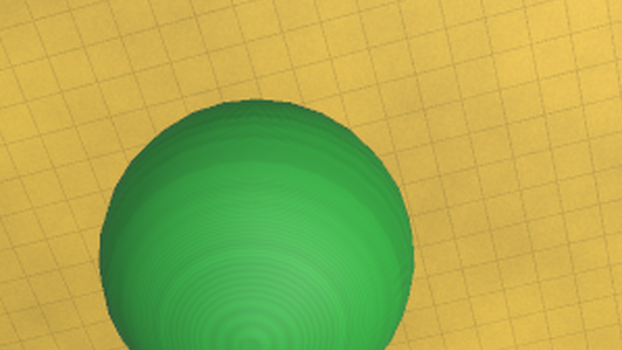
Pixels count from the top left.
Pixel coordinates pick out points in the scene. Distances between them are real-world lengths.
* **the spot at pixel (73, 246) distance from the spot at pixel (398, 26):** 96 mm
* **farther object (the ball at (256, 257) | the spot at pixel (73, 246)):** the spot at pixel (73, 246)
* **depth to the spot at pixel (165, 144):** 223 mm
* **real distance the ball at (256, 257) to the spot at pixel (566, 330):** 114 mm
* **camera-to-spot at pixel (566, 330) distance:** 288 mm
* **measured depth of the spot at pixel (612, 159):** 267 mm
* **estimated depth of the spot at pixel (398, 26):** 252 mm
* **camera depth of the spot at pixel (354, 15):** 251 mm
